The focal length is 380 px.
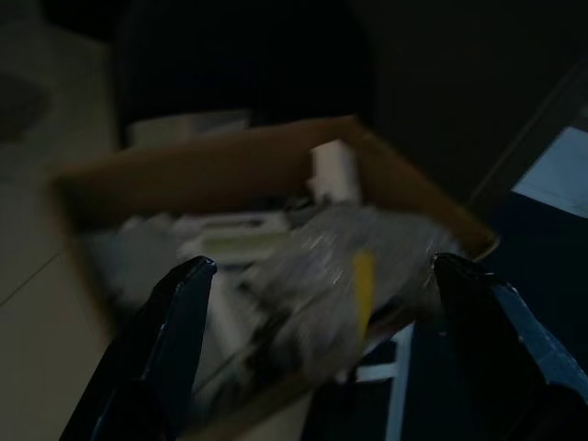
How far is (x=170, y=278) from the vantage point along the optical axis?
0.294ft

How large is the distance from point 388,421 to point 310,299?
0.684 metres

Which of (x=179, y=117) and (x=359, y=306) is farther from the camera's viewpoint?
(x=179, y=117)

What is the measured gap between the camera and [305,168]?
613 millimetres

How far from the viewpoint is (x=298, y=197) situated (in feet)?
1.980

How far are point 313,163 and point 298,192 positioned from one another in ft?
0.191

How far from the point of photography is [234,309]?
382 mm

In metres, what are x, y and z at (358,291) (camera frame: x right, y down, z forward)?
(0.051, 0.062, 0.318)

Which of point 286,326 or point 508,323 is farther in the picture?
point 286,326

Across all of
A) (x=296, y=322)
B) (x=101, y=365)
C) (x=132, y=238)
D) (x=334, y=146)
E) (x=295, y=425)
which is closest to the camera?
(x=101, y=365)

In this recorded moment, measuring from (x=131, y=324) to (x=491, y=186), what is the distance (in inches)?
32.22

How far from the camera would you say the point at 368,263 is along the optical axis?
0.337 metres

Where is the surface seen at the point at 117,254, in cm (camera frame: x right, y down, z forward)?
(-20.2, 4.0, 41.5)

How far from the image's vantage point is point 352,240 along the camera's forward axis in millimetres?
352

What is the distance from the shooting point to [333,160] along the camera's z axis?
0.575 m

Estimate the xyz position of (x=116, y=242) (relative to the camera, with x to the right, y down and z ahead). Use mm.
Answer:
(-209, 27, 428)

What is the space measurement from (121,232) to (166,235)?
51 millimetres

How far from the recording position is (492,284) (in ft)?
0.270

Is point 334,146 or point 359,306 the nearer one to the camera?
point 359,306

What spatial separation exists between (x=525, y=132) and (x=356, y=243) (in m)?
0.521

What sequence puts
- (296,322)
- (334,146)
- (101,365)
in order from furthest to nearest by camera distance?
(334,146) → (296,322) → (101,365)

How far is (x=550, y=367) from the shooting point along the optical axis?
0.211 ft

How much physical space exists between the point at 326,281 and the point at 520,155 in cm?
58.2
